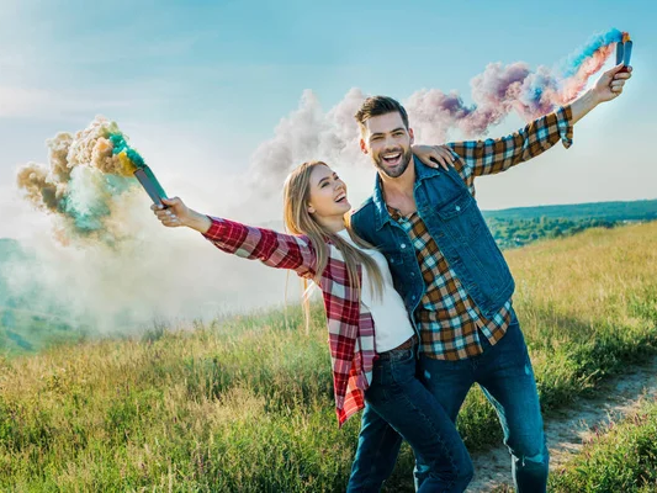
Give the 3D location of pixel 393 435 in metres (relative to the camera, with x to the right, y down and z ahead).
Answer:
(0.37, 1.08, 3.28)

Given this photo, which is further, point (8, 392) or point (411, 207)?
point (8, 392)

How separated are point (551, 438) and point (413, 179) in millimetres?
3000

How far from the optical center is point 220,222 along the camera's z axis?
2.93m

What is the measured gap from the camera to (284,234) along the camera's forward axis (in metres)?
3.02

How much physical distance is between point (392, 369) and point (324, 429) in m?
1.85

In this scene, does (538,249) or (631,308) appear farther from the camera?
(538,249)

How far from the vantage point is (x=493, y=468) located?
4.58 m

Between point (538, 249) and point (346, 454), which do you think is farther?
point (538, 249)

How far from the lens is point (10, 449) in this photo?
4701mm

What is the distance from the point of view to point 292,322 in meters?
8.21

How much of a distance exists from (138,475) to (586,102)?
3.82 metres

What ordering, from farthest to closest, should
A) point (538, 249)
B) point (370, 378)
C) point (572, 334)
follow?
1. point (538, 249)
2. point (572, 334)
3. point (370, 378)

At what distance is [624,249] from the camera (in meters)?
12.8

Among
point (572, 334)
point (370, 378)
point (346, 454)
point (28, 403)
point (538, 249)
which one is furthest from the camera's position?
point (538, 249)

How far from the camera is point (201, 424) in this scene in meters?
4.62

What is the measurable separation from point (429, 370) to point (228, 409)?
2.17 metres

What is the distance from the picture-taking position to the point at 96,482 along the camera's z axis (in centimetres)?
383

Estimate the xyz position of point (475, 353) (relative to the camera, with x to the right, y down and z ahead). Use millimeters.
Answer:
(818, 595, 3202)

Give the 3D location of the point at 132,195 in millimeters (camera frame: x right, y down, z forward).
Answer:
(-5993, -1565, 17711)

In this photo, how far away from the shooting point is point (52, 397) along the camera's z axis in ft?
18.9

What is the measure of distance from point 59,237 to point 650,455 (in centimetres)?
1968

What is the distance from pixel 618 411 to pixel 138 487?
4.43 meters
